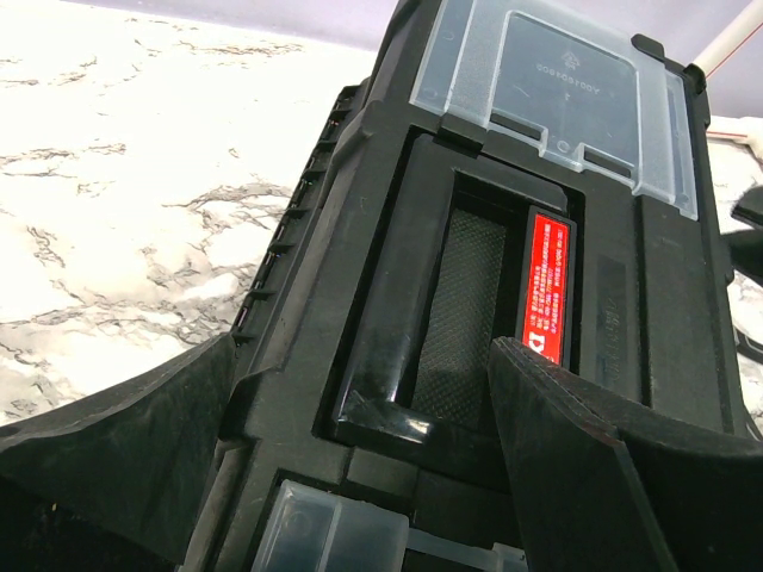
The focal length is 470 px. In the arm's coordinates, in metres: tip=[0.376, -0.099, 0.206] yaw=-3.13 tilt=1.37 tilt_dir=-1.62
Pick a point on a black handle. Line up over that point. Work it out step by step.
Black handle: pixel (394, 322)
Spot straight below the gripper: (364, 350)
Offset right in the image: about 0.009 m
Offset up in the image: about 0.010 m
Image right, in the arm's axes = (cos(yaw), sin(yaw)) = (cos(-3.13), sin(-3.13)) = (-1.000, -0.012)
Image up, in the arm's axes = (-sin(yaw), cos(yaw)) = (0.012, -1.000)
Move = offset right * image right + offset up * image up = 0.009 * (-1.000, -0.012) + 0.010 * (0.012, -1.000) = (-0.009, -0.010) m
Target = tip + move = (0.376, -0.099) + (-0.009, -0.010) = (0.367, -0.109) m
Distance to move = sqrt((-0.009)^2 + (-0.010)^2) = 0.013 m
Already lined up (within 0.02 m)? 0.013 < 0.02, so yes
